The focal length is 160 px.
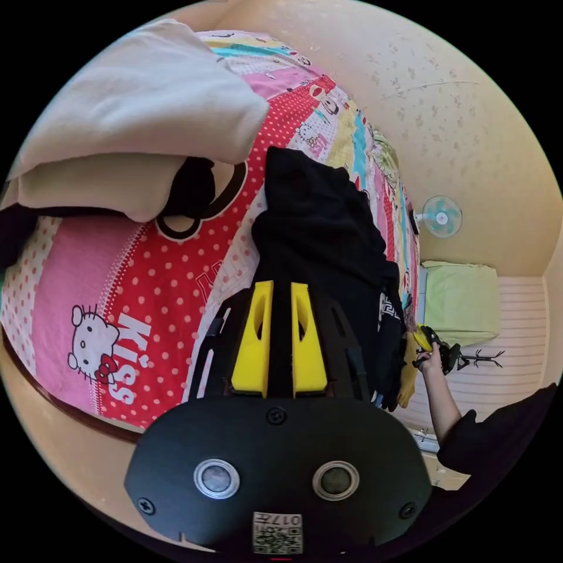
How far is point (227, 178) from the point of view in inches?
8.67

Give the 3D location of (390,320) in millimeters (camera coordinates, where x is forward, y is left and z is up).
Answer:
(583, -427, -136)

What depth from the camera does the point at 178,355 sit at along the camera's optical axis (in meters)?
0.168

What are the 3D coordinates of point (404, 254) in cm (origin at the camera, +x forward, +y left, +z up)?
(92.3, -80.2, 21.8)

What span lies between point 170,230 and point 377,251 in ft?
1.874

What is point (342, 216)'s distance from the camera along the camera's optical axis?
13.93 inches

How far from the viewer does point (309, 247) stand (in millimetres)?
294

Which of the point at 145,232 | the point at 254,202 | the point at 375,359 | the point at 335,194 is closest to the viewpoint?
the point at 145,232

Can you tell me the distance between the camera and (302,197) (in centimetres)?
28.9

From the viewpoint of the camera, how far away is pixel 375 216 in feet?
1.994

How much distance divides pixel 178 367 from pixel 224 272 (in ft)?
0.458

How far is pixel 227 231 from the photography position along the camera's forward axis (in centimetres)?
22.4

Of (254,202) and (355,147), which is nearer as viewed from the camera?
(254,202)

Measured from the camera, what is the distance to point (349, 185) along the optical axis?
1.356 feet

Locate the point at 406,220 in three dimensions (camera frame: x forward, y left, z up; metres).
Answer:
(1.096, -1.018, 0.553)

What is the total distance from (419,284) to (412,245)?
1.189 feet

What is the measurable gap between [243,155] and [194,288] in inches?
6.28

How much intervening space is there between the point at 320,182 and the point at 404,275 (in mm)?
874

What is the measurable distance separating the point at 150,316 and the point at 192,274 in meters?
0.074

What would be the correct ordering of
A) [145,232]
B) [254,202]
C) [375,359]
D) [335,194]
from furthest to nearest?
[375,359]
[335,194]
[254,202]
[145,232]

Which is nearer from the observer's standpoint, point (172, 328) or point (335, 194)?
point (172, 328)

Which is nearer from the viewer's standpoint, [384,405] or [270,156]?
[270,156]

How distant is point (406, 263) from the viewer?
93.3 cm
